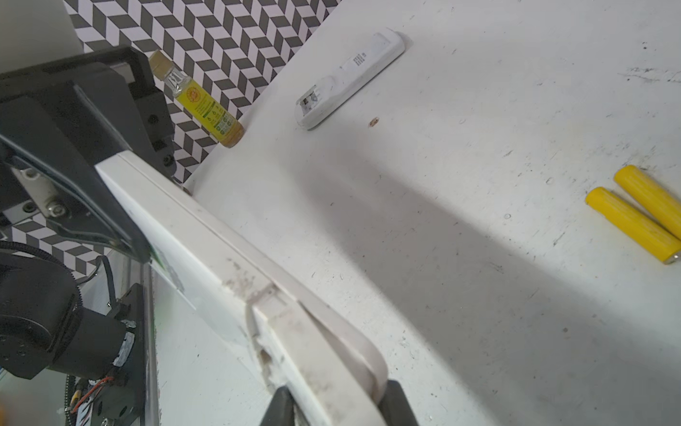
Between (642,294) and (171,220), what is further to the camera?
(642,294)

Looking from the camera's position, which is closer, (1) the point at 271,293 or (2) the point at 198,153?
(1) the point at 271,293

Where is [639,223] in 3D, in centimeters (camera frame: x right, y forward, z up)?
(13.6, 15.2, -0.4)

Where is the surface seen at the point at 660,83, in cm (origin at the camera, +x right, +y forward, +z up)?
(18.0, 19.2, 7.0)

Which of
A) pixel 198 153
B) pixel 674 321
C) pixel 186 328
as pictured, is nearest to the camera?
pixel 674 321

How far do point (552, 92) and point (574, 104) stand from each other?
0.02 meters

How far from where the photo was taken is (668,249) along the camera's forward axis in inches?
5.58

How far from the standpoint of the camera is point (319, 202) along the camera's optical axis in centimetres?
31.2

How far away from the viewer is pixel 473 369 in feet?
0.54

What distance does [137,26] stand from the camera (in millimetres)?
509

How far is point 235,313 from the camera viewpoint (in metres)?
0.09

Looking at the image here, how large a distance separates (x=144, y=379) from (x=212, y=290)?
31.3 centimetres

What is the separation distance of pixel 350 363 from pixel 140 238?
99mm

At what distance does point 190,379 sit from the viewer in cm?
28.3

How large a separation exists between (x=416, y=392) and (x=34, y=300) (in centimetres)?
34.8

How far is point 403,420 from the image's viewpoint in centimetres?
7.0

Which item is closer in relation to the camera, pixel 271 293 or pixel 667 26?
pixel 271 293

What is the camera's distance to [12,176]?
137 millimetres

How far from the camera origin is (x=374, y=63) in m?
0.38

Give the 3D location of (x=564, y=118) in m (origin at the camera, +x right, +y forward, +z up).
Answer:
(0.142, 0.214, 0.057)

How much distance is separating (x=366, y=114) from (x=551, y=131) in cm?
17.9

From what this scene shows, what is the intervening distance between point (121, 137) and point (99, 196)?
3.4 cm

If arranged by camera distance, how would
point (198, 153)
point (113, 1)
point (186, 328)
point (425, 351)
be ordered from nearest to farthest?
point (425, 351) < point (186, 328) < point (113, 1) < point (198, 153)
